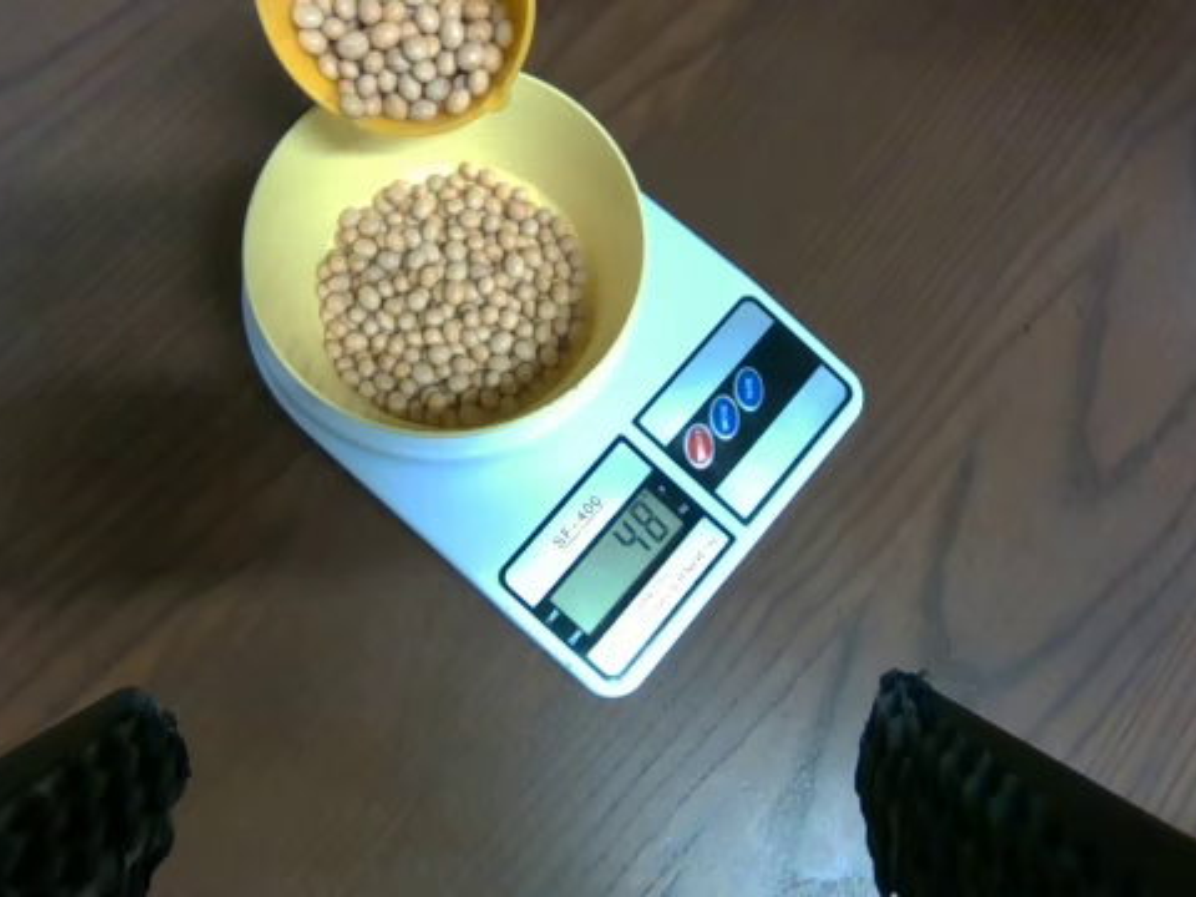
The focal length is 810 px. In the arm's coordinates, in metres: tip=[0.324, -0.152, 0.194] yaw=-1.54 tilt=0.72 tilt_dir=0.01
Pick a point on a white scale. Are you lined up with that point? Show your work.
White scale: pixel (599, 524)
Where the gripper would land if lowered straight down: (514, 691)
Error right in the image ≈ 0.030 m
Error up in the image ≈ 0.057 m
Image right, in the arm's axes = (cos(yaw), sin(yaw)) = (cos(-1.54), sin(-1.54)) = (0.031, -1.000)
Image up, in the arm's axes = (-sin(yaw), cos(yaw)) = (1.000, 0.031)
Move = error right × image right + error up × image up = 0.030 × (0.031, -1.000) + 0.057 × (1.000, 0.031) = (0.058, -0.028) m
Goal = tip + move = (0.324, -0.152) + (0.058, -0.028) = (0.382, -0.180) m
Length of the move = √(0.058² + (-0.028)²) = 0.064 m
Lined up (within 0.02 m)? 0.064 ≥ 0.02, so no
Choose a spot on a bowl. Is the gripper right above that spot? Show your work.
Bowl: pixel (544, 140)
Where the gripper would land if lowered straight down: (514, 691)
Error right in the image ≈ 0.008 m
Error up in the image ≈ 0.175 m
Image right, in the arm's axes = (cos(yaw), sin(yaw)) = (cos(-1.54), sin(-1.54)) = (0.031, -1.000)
Image up, in the arm's axes = (-sin(yaw), cos(yaw)) = (1.000, 0.031)
Move = error right × image right + error up × image up = 0.008 × (0.031, -1.000) + 0.175 × (1.000, 0.031) = (0.175, -0.003) m
Goal = tip + move = (0.324, -0.152) + (0.175, -0.003) = (0.499, -0.155) m
Length of the move = √(0.175² + (-0.003)²) = 0.175 m
Lined up (within 0.02 m)? 0.175 ≥ 0.02, so no
